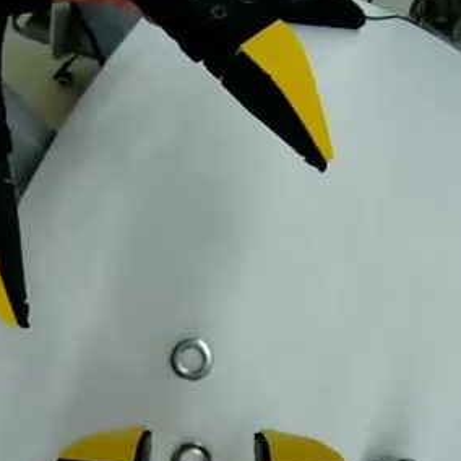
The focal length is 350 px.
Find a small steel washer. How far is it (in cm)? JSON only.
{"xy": [192, 344], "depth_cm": 15.5}
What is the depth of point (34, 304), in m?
0.16
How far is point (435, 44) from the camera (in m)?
0.22
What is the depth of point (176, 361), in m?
0.15
